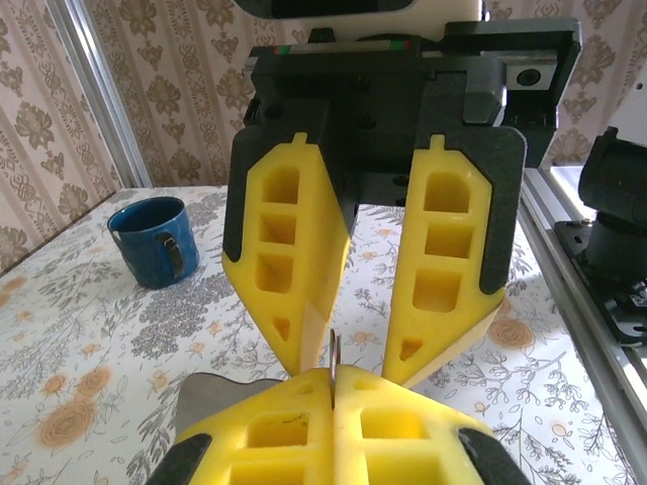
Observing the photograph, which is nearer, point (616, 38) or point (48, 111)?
point (616, 38)

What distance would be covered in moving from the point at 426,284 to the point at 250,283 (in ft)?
0.15

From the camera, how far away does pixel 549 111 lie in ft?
0.39

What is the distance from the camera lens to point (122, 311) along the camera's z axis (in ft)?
1.49

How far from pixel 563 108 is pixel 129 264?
0.67 metres

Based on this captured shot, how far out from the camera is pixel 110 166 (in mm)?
773

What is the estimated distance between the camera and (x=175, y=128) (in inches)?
29.75

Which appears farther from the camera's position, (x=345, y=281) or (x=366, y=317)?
(x=345, y=281)

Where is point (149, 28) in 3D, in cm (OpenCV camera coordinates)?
(-30.2, -36.4, 66.1)

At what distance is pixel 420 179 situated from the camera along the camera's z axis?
9.9cm

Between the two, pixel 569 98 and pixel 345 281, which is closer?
pixel 345 281

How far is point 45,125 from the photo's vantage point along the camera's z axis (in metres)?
0.63

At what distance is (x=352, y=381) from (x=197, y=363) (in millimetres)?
332

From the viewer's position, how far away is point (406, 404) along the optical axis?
7.2 centimetres

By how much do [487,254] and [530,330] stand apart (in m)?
0.32

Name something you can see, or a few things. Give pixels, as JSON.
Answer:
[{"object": "keyring", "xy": [333, 356]}]

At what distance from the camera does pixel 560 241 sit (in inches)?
18.65

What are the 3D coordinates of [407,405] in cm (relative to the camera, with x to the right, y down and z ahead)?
(1.5, 3.0, 7.1)
